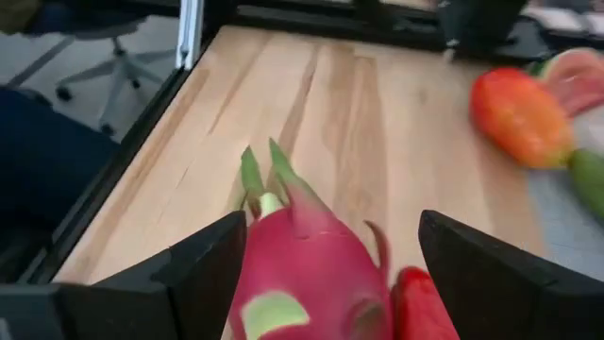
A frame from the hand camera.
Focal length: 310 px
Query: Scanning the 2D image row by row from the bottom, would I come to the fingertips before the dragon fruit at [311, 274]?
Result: no
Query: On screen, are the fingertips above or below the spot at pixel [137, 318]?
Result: above
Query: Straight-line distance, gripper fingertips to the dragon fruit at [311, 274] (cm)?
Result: 5.0 centimeters
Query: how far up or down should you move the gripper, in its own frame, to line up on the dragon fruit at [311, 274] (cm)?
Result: down: 4.3 centimeters
